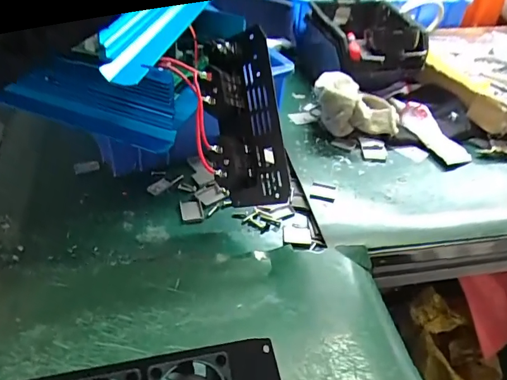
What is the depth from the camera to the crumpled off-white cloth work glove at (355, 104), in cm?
48.8
